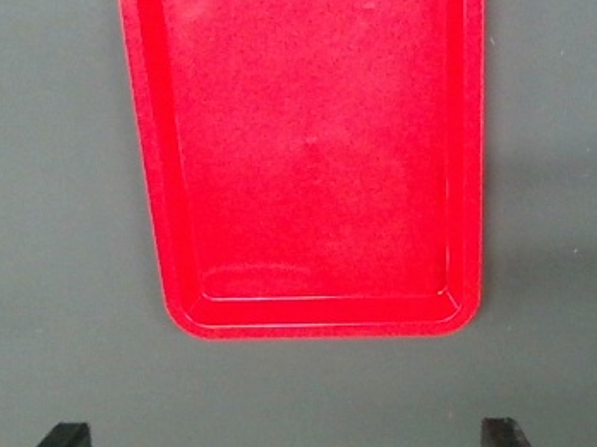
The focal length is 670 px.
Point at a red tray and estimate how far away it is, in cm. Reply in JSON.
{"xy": [304, 47], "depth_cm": 51.4}
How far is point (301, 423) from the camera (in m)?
0.62
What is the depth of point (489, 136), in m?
0.53
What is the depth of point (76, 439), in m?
0.14
